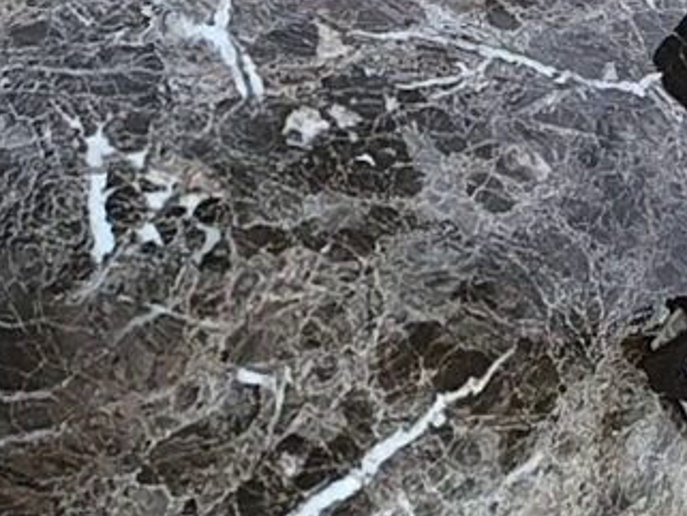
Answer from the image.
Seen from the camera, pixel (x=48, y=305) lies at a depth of 18.1 cm.
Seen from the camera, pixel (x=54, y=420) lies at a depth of 17.2 cm.
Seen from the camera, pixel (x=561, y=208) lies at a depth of 26.5 cm.
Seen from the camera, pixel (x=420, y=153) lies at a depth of 24.6 cm.
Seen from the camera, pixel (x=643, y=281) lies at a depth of 27.1 cm.
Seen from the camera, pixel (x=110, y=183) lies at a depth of 19.8 cm.
